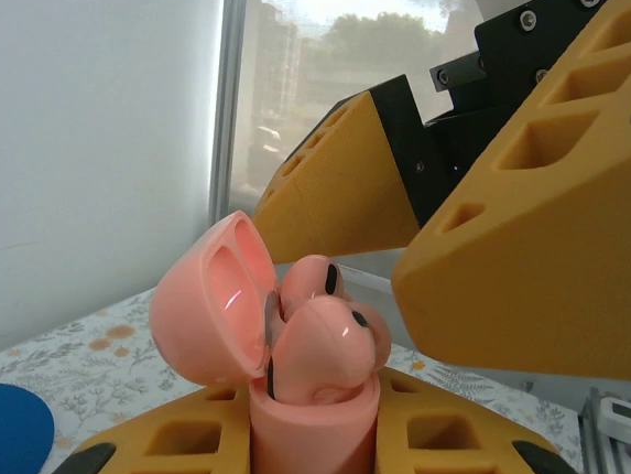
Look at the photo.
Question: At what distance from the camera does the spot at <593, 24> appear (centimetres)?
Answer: ~7.2 cm

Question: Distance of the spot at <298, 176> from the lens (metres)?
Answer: ~0.138 m

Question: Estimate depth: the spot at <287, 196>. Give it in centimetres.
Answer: ~13.7 cm

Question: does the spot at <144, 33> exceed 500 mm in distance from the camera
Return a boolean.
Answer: True

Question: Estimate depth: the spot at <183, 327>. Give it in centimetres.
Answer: ~6.3 cm

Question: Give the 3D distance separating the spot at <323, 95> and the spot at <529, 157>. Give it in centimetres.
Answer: ~77.7 cm

